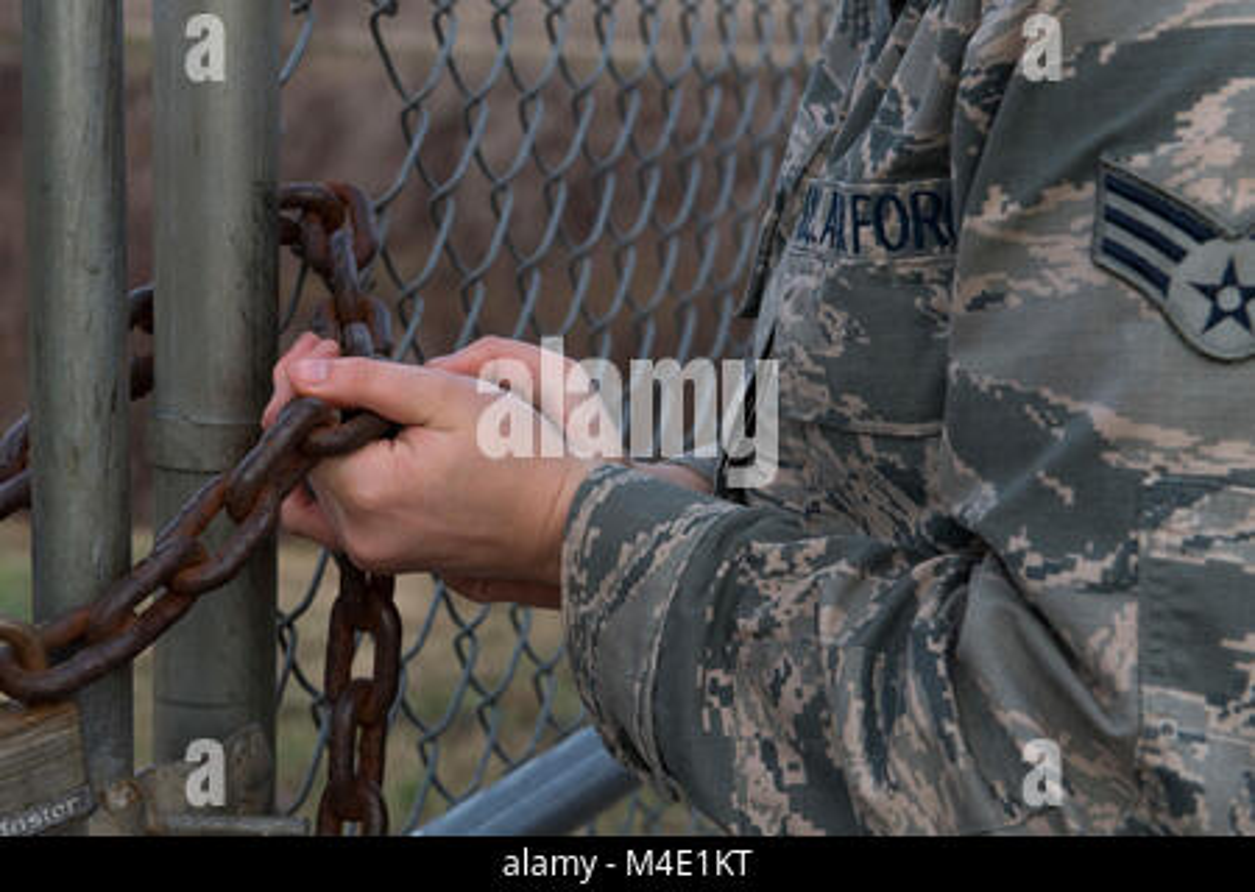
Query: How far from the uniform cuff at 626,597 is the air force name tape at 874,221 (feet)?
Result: 0.8 ft
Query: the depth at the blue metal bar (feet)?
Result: 6.0 ft
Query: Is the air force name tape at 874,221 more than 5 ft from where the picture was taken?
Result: no
